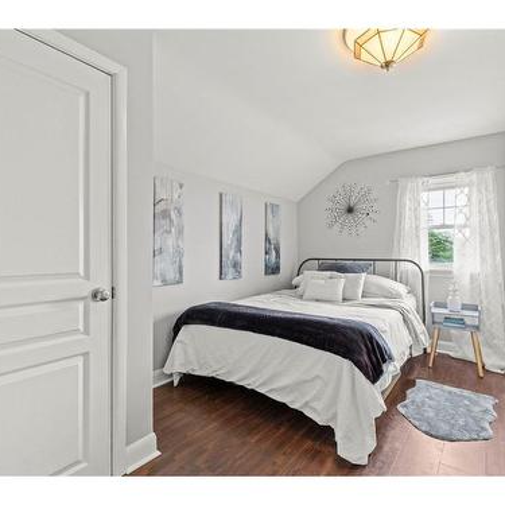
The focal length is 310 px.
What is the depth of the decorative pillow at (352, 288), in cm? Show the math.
Edge pixels: (353, 273), (353, 300)
Actual span: about 32.1 cm
Span in pixels = 300 - 273 = 27 px
Depth = focal length * actual span / span in pixels = 310 * 32.1 / 27 = 368.6 cm
